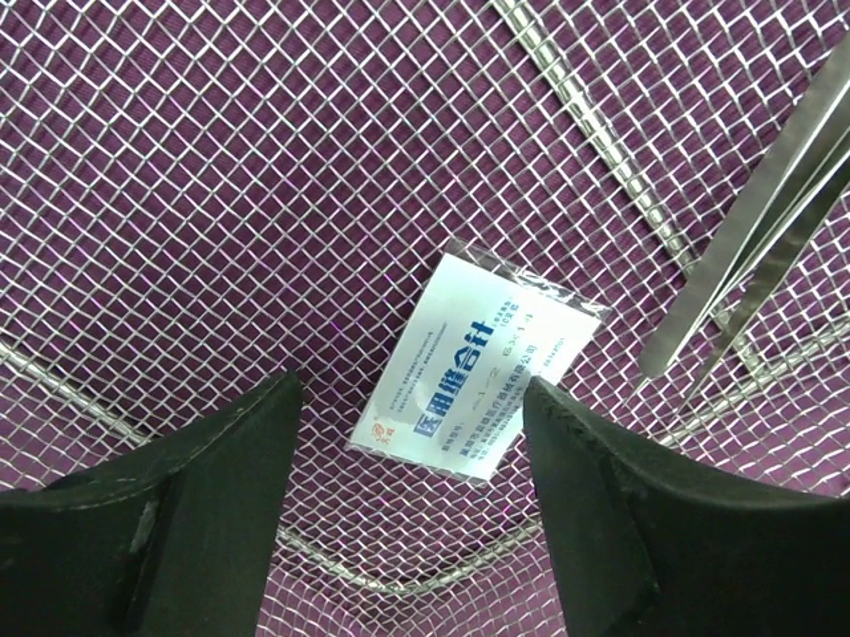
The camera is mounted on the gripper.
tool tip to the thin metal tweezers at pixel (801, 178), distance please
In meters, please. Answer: Something like 0.110 meters.
